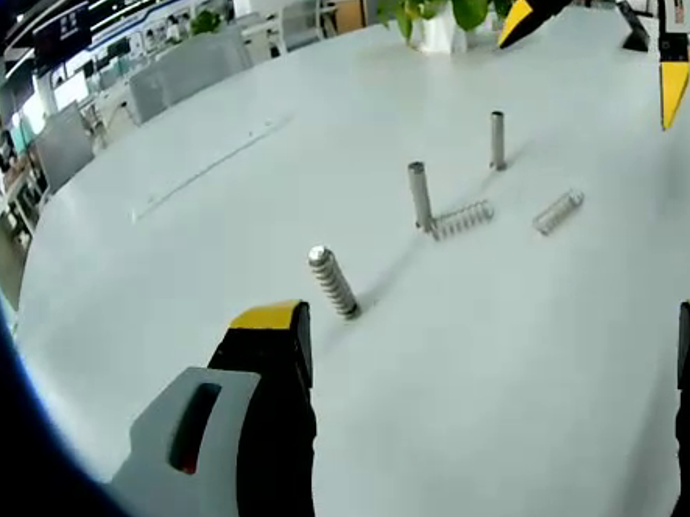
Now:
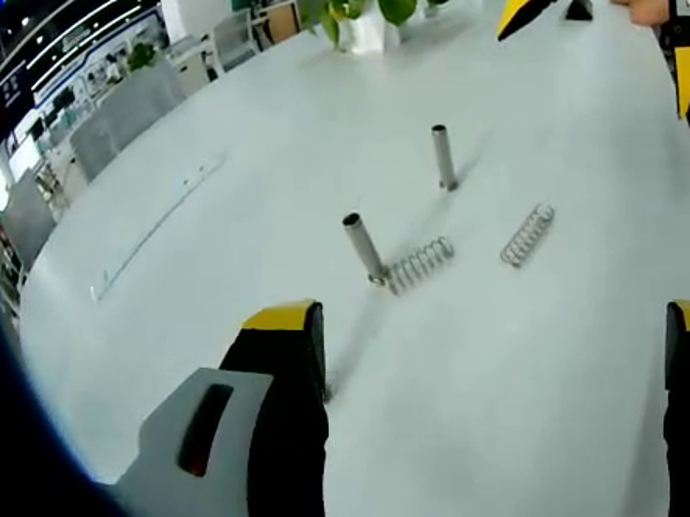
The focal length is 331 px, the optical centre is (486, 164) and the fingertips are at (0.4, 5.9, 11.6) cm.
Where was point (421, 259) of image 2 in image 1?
[464, 215]
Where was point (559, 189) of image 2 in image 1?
[593, 182]
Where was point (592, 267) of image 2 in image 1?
[610, 246]
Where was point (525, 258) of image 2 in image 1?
[553, 229]
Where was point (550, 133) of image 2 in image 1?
[595, 139]
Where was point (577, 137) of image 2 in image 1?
[617, 145]
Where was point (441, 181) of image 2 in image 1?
[492, 162]
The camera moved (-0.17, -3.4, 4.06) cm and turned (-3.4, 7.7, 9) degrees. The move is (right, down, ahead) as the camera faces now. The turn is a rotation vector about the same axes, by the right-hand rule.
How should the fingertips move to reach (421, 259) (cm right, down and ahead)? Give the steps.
In image 1: (464, 215)
Lens distortion: small
Without the rotation = (464, 215) rotated by (3.4, -7.7, -9) degrees = (426, 202)
Disparity in y = 202 − 259 = -57 px
Pixels from centre = 202 − 164 = 38 px
Depth = (focal length × move down − pixels from centre × move ahead) / disparity = (331 × (-3.4) − 38 × 4.06) / (-57) = (-1125.4 − 154.28) / (-57) = -1279.68 / (-57) = 22.5 cm
Right of the camera ≈ -4.6 cm
Down from the camera ≈ 6.7 cm
From the fingertips = (right, down, depth) − fingertips = (-4.6, 6.7, 22.5) − (0.4, 5.9, 11.6) = (-5.0, 0.8, 10.9) cm
Between the fingers? no
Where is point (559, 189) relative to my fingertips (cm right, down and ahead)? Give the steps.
In image 1: (593, 182)
Lens distortion: small
Without the rotation = (593, 182) rotated by (3.4, -7.7, -9) degrees = (546, 149)
Disparity in y = 149 − 189 = -40 px
Pixels from centre = 149 − 164 = -15 px
Depth = (focal length × move down − pixels from centre × move ahead) / disparity = (331 × (-3.4) − (-15) × 4.06) / (-40) = (-1125.4 − (-60.9)) / (-40) = -1064.5 / (-40) = 26.6 cm
Right of the camera = (x − centre x) × depth / focal length = (559 − 486) × 26.6 / 331 = 5.9 cm
Down from the camera = (y − centre y) × depth / focal length = (189 − 164) × 26.6 / 331 = 2.0 cm
From the fingertips = (right, down, depth) − fingertips = (5.9, 2.0, 26.6) − (0.4, 5.9, 11.6) = (5.5, -3.9, 15.0) cm
Between the fingers? no
